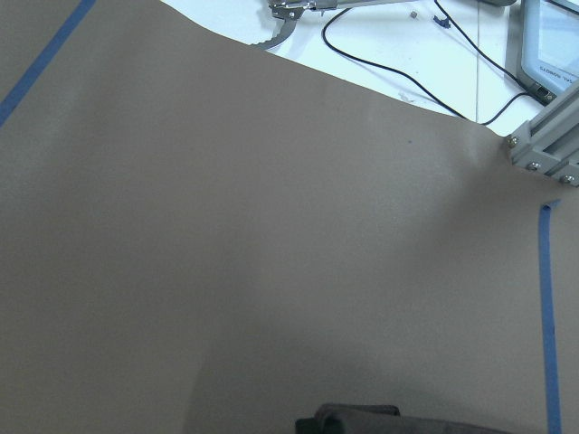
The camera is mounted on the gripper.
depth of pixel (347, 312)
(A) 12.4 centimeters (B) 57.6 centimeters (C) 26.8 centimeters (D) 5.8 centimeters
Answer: (C)
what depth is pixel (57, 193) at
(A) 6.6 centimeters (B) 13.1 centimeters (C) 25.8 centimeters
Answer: (C)
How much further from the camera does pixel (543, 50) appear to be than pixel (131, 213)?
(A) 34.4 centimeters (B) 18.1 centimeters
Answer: (A)
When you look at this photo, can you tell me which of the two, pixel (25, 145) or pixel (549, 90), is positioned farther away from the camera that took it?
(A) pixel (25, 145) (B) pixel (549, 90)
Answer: (B)
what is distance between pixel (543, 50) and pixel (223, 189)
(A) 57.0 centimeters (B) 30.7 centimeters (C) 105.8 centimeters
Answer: (A)
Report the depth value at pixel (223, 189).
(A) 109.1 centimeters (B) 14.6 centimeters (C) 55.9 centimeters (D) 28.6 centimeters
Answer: (D)
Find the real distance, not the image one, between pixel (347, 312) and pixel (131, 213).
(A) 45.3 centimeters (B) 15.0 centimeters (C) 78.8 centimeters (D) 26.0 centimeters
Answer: (B)
